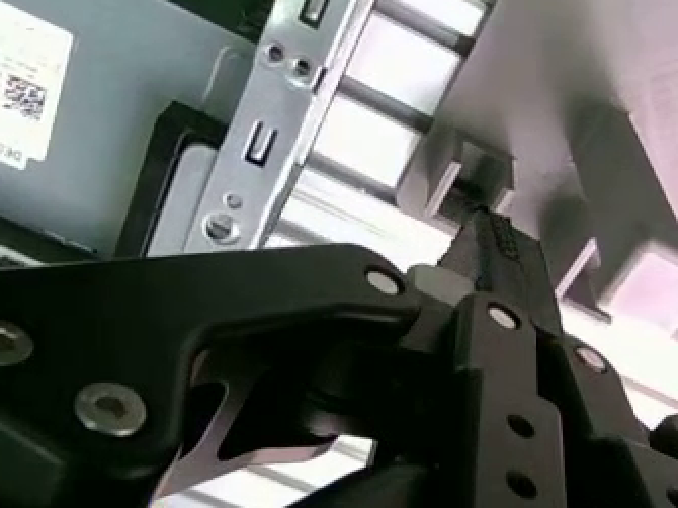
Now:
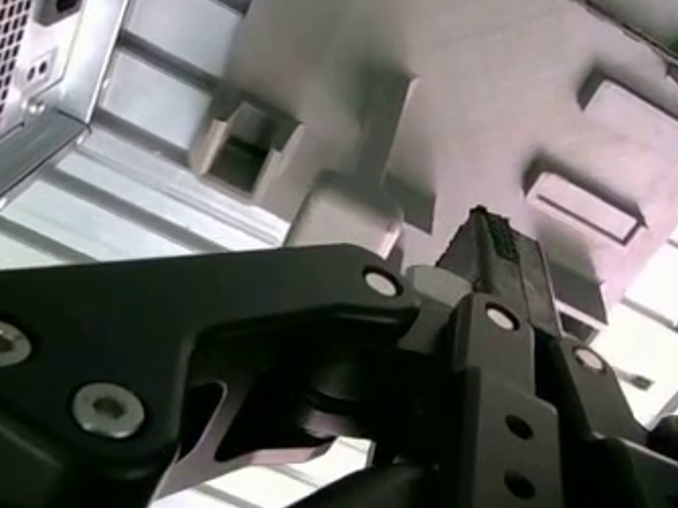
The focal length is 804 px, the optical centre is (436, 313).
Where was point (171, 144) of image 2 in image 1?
[378, 183]
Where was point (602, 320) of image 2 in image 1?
out of view
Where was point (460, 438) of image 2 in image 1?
on the gripper
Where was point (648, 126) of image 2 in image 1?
out of view
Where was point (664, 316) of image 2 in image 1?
out of view
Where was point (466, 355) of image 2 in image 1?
on the gripper
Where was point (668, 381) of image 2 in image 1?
out of view
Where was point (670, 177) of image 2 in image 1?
out of view
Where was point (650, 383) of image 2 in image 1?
out of view
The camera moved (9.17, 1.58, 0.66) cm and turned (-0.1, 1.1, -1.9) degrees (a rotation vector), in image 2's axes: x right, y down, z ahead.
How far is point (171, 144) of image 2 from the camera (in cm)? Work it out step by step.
Same point in image 1: (378, 183)
Lens distortion: small
Corrected for the turn = (378, 183) rotated by (0.1, -1.1, 1.9) degrees = (367, 179)
Parallax in x = 367 - 171 = 196 px
Pixels from centre = 367 - 436 = -69 px
Depth = (focal length * move right - pixels from centre * move ahead) / parallax = (804 * 9.17 - (-69) * 0.66) / 196 = (7372.68 - (-45.54)) / 196 = 7418.22 / 196 = 37.8 cm
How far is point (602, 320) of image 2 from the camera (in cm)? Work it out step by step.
Same point in image 1: out of view, so can't triangulate
Estimated depth ≈ 36.8 cm
